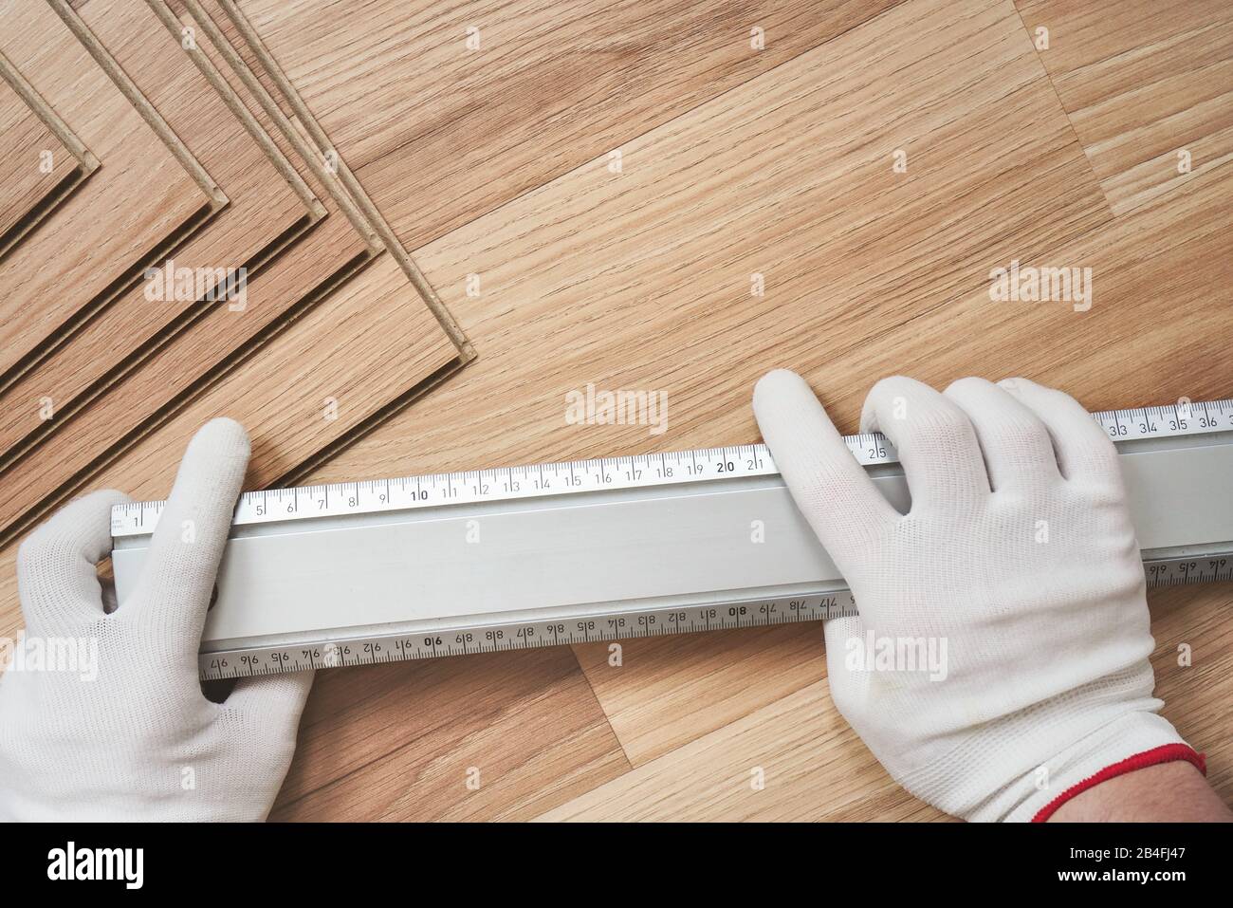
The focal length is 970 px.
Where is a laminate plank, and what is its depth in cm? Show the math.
Pixel: (303, 385)
Edges: (65, 492), (428, 315)
Span in pixels = √((428 - 65)² + (492 - 315)²) = 404 px
True span ≈ 13.4 cm
Distance = focal length × true span / span in pixels = 970 × 13.4 / 404 = 32.2 cm
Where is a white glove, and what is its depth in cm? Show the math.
Pixel: (983, 592)
Edges: (883, 381), (1076, 792)
Span in pixels = √((1076 - 883)² + (792 - 381)²) = 454 px
True span ≈ 14.0 cm
Distance = focal length × true span / span in pixels = 970 × 14.0 / 454 = 29.9 cm
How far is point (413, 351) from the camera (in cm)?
32.1
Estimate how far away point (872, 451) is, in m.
0.315
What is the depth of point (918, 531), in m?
0.298
